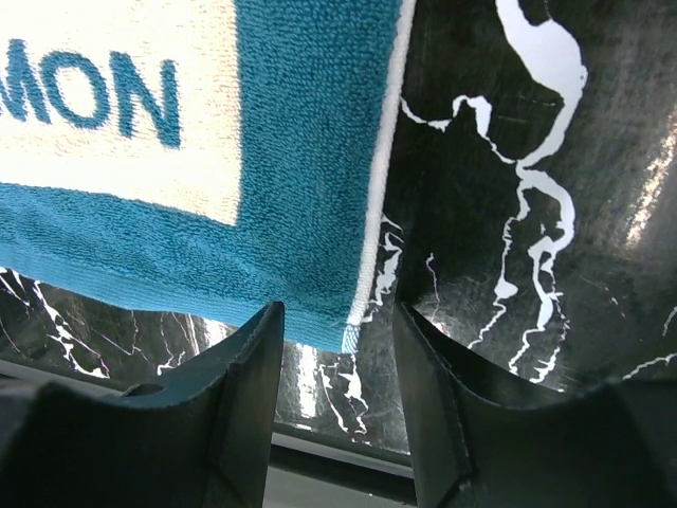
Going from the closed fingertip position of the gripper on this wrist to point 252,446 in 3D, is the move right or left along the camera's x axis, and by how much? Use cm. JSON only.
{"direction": "left", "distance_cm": 2.0}

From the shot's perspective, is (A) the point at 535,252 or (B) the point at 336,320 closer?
(A) the point at 535,252

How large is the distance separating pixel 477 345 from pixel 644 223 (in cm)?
6.6

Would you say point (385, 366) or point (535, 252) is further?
point (385, 366)

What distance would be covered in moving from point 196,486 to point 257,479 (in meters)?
0.042

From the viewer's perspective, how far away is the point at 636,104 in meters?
0.102

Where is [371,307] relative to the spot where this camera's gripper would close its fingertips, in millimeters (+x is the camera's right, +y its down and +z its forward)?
(13, -1, 8)

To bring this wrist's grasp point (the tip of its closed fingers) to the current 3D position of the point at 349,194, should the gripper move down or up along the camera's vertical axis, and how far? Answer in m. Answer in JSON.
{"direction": "up", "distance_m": 0.040}

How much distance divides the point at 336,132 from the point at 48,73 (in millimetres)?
104

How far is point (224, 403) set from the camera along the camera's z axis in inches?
3.00

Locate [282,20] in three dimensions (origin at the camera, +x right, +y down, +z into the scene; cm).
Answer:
(-1.6, -6.5, 11.3)

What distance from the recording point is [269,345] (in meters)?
0.119

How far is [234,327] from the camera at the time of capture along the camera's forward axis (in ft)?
0.596

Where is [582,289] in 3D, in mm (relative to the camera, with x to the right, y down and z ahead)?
(76, 10, 131)

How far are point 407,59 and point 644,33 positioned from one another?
0.180 feet

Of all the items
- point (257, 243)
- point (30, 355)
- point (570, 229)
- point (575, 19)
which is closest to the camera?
point (575, 19)

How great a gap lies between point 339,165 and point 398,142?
0.063 ft

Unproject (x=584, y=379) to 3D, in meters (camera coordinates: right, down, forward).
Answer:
(0.087, 0.044, 0.148)

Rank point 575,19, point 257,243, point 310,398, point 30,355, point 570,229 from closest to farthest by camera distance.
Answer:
point 575,19, point 570,229, point 257,243, point 310,398, point 30,355

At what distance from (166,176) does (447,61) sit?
0.333 ft

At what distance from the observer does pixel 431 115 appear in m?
0.117

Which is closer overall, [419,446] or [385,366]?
[419,446]

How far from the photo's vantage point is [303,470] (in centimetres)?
22.1

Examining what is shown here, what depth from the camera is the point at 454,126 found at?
116 mm

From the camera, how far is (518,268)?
133 mm

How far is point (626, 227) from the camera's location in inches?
4.64

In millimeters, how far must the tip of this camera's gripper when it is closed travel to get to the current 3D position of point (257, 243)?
38
